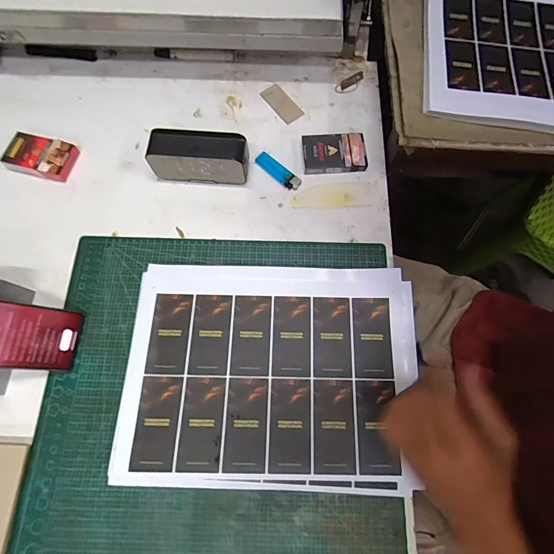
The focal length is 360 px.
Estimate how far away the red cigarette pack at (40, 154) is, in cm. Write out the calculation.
Endpoints: (6, 148), (74, 167)
True span ≈ 10.8 cm
Apparent span = sqrt((74 - 6)^2 + (167 - 148)^2) = 71 px
Distance = focal length * true span / apparent span = 360 * 10.8 / 71 = 54.8 cm
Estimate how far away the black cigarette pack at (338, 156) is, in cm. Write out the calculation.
Endpoints: (302, 155), (366, 152)
True span ≈ 10.0 cm
Apparent span = sqrt((366 - 302)^2 + (155 - 152)^2) = 64 px
Distance = focal length * true span / apparent span = 360 * 10.0 / 64 = 56.2 cm
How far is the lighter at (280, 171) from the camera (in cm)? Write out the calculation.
Endpoints: (257, 156), (298, 188)
True span ≈ 8.1 cm
Apparent span = sqrt((298 - 257)^2 + (188 - 156)^2) = 52 px
Distance = focal length * true span / apparent span = 360 * 8.1 / 52 = 56.1 cm
